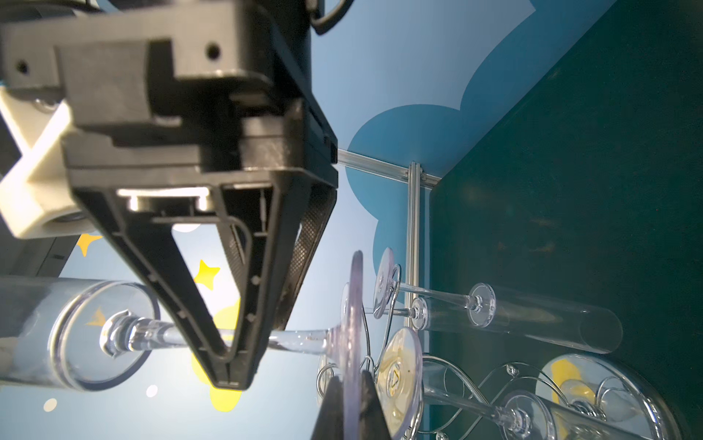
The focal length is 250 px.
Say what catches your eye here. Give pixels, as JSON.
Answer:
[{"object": "wine glass", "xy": [297, 339]}]

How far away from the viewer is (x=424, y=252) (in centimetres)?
77.8

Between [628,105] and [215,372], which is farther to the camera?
[628,105]

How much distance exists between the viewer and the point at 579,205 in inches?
15.21

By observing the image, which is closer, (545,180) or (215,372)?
(215,372)

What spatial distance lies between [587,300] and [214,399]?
2.347 ft

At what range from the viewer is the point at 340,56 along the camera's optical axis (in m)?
0.56

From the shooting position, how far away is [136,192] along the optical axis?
0.06 meters

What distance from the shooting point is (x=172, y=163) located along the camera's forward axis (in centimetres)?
6.1

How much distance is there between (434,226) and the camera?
0.79m

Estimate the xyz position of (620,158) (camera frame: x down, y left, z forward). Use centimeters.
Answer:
(-11.5, -38.7, 34.6)

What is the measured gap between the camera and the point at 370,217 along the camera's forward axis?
0.80m

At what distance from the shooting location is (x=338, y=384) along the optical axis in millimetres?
88

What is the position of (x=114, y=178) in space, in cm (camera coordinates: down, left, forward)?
(-1.5, 5.7, 6.1)

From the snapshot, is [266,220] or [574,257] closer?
[266,220]

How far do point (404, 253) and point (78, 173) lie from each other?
2.539 feet

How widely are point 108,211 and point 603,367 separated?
483mm

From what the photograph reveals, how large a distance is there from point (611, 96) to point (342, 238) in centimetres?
59.5
